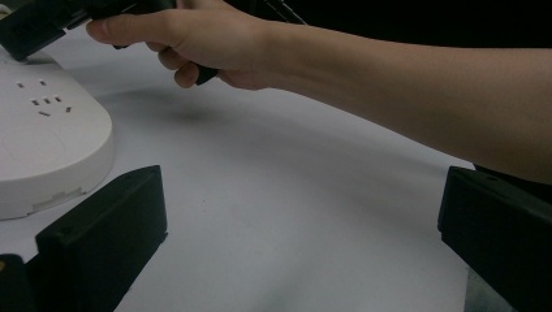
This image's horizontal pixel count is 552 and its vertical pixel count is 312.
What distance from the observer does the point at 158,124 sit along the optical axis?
0.256 m

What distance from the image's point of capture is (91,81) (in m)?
0.281

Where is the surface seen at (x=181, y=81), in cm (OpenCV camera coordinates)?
(-8.0, -6.4, 24.2)

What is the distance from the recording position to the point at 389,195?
0.273 meters

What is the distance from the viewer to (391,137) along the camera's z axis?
1.250ft

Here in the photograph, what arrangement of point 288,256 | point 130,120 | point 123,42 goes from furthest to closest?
point 130,120
point 123,42
point 288,256

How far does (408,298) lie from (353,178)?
0.117 m

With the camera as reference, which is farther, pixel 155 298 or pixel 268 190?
pixel 268 190

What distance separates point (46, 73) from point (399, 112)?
0.894 ft

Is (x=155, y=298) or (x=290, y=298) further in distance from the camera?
(x=290, y=298)

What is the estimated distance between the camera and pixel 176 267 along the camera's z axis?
0.158 meters

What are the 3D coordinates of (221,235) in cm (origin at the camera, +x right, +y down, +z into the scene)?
(-3.4, 5.2, 18.3)

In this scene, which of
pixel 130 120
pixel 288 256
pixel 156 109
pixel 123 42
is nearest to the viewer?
pixel 288 256

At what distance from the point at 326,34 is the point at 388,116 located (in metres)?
0.077

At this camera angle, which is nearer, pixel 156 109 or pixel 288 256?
pixel 288 256

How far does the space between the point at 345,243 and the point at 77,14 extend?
25.7 centimetres

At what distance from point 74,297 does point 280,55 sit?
0.191 meters

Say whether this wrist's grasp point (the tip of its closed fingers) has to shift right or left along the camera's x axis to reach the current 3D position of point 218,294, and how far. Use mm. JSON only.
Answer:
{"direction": "left", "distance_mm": 42}

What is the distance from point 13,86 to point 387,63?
0.262 meters

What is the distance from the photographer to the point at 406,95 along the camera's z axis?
0.201 meters

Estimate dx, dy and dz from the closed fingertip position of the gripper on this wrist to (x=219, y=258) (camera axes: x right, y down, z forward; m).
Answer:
(-0.044, 0.056, 0.058)

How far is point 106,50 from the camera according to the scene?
0.344 meters

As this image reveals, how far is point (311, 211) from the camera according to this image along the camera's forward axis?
0.224m

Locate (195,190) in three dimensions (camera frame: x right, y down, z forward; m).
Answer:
(-0.058, 0.026, 0.207)

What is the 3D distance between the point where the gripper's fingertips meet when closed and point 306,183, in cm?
14.0

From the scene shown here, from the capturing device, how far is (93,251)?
0.059 meters

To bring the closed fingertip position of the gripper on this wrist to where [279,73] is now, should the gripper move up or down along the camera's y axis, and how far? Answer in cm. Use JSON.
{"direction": "up", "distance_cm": 7.1}
